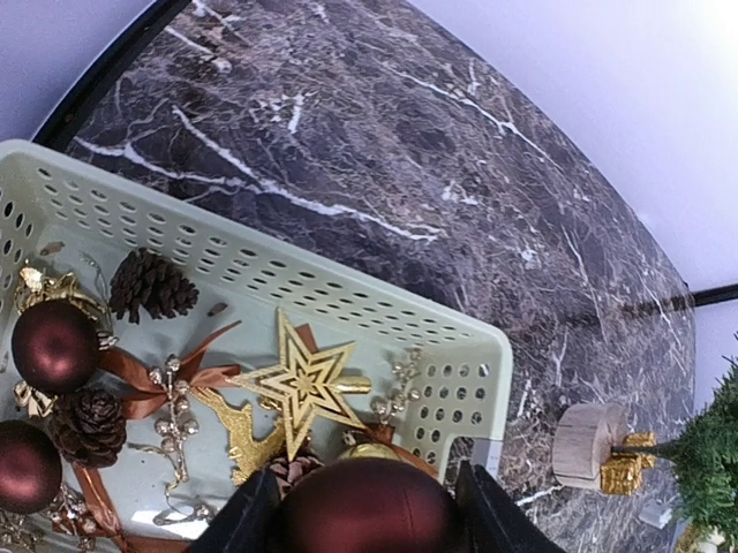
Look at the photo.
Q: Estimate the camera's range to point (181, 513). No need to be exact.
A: about 18 cm
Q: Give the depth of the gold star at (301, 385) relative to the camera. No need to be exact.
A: about 23 cm
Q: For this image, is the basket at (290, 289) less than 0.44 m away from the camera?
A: yes
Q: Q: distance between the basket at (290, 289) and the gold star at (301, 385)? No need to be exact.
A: about 6 cm
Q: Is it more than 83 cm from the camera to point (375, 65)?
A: no
